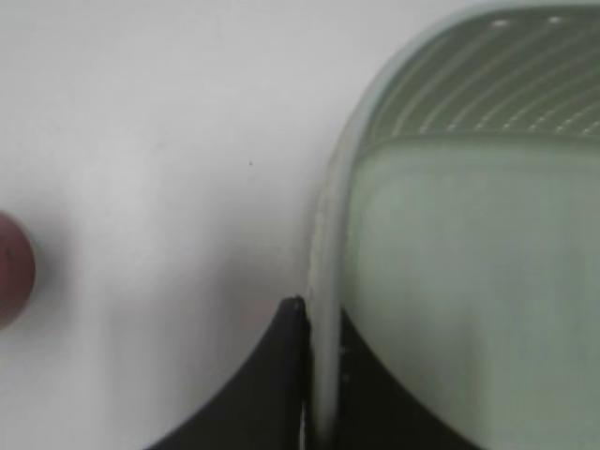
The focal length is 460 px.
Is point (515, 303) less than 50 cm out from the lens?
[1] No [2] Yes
[2]
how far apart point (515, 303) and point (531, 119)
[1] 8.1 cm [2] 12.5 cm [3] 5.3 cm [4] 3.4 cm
[1]
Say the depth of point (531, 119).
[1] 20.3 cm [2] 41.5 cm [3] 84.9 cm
[1]
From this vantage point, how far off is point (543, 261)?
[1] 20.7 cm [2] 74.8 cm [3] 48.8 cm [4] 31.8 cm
[1]
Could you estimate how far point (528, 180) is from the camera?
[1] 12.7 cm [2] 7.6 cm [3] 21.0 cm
[3]
